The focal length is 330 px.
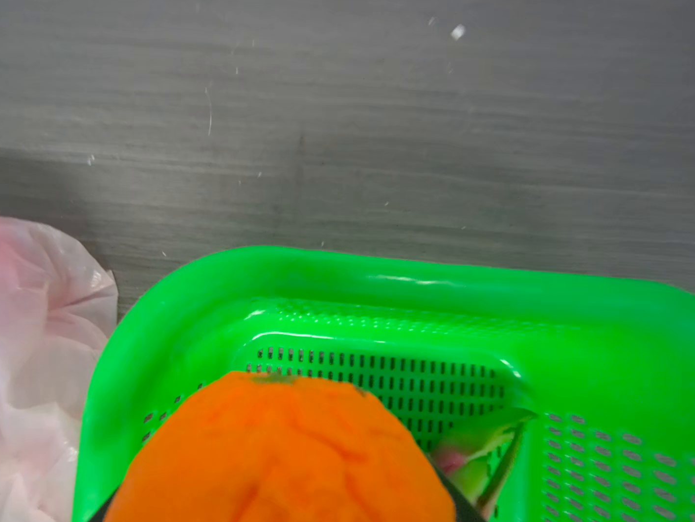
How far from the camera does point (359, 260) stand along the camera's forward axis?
124 millimetres

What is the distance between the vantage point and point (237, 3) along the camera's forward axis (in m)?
0.222

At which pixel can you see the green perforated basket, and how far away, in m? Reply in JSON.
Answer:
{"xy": [395, 284], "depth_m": 0.127}

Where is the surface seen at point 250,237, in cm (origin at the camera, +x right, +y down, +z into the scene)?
(-6.6, -1.4, 21.1)

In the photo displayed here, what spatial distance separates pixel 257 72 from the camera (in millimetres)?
220

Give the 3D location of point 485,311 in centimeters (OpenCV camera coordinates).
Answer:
(5.3, 1.9, 14.1)

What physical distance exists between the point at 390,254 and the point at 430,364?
70 millimetres

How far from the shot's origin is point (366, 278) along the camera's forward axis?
0.409ft

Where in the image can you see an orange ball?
(278, 478)

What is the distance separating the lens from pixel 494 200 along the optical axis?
0.243 m

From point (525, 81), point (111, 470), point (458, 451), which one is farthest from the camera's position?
point (525, 81)

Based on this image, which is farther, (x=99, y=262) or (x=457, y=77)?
(x=457, y=77)

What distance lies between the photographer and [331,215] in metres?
0.222

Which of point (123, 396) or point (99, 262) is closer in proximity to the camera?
point (123, 396)

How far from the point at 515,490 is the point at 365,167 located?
21.5 centimetres

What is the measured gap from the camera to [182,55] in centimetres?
21.2

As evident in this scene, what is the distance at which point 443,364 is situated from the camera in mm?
224

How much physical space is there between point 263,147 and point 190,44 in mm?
83
